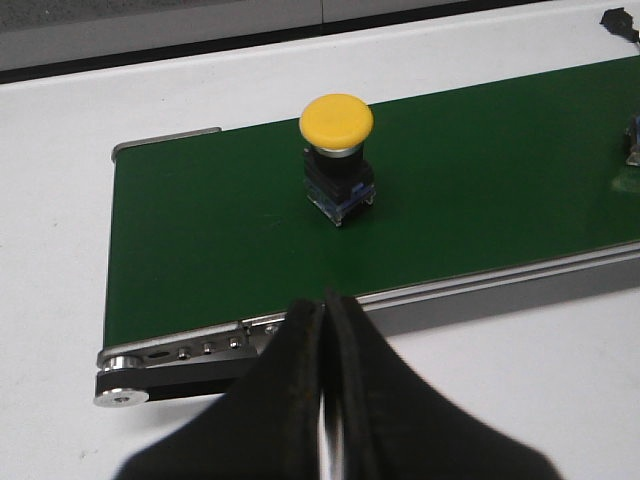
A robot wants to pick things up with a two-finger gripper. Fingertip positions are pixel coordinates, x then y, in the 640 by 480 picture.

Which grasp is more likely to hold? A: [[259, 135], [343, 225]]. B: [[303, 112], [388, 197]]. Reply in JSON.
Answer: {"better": "B", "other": "slips"}

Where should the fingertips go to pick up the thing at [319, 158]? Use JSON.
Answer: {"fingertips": [[284, 157], [390, 151]]}

